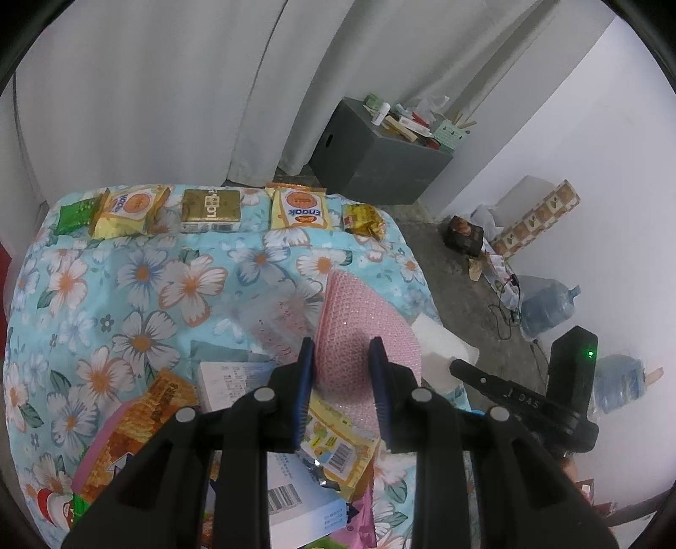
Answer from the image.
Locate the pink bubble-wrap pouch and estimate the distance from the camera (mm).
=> x=359, y=321, 129 millimetres
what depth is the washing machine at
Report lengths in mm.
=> The camera can't see the washing machine from here.
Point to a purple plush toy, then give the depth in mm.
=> I can't spot any purple plush toy.
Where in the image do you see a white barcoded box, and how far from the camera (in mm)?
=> x=296, y=498, 113 millimetres
